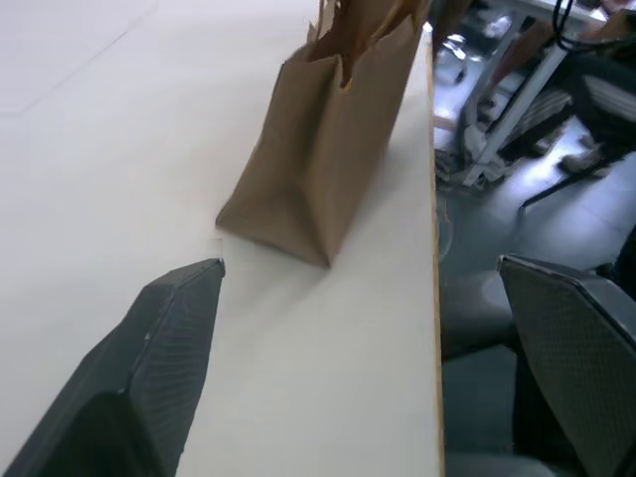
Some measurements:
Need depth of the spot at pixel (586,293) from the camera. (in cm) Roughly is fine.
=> 7 centimeters
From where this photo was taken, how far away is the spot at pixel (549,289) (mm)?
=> 81 millimeters
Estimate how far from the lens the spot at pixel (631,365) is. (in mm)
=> 60 millimeters
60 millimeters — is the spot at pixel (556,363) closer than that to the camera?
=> no
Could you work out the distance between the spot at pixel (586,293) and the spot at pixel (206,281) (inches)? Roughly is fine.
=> 3 inches
